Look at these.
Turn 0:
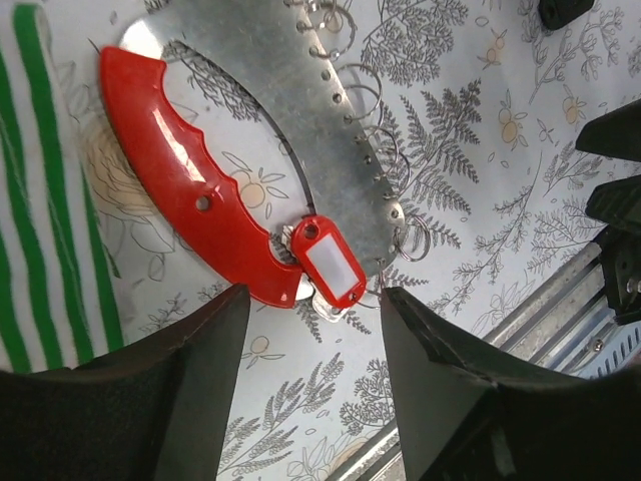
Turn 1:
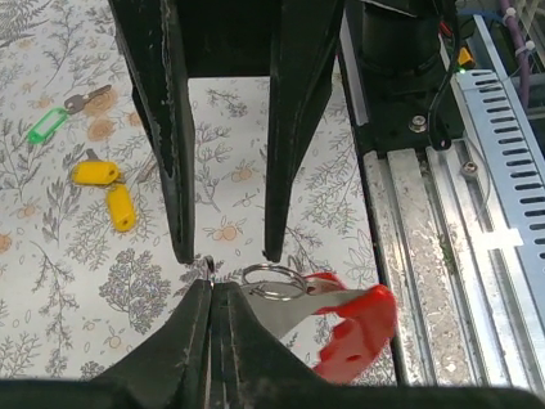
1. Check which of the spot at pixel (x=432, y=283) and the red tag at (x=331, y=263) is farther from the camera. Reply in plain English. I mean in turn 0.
It's the spot at pixel (x=432, y=283).
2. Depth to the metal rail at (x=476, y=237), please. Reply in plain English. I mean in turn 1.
Roughly 37.2cm from the viewpoint.
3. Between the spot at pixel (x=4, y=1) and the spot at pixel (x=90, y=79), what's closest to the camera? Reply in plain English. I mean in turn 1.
Should be the spot at pixel (x=90, y=79).
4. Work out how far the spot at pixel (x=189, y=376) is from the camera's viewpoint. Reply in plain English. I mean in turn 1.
It's roughly 7.6cm from the lens.
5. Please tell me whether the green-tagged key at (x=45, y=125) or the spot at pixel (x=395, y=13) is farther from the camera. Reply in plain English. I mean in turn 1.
Looks like the green-tagged key at (x=45, y=125).
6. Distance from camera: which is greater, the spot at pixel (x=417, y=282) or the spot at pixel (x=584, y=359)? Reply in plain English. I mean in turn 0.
It's the spot at pixel (x=584, y=359).
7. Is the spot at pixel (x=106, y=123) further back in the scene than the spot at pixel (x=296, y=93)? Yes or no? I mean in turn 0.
no
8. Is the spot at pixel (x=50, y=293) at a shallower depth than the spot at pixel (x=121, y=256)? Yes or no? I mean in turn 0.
yes
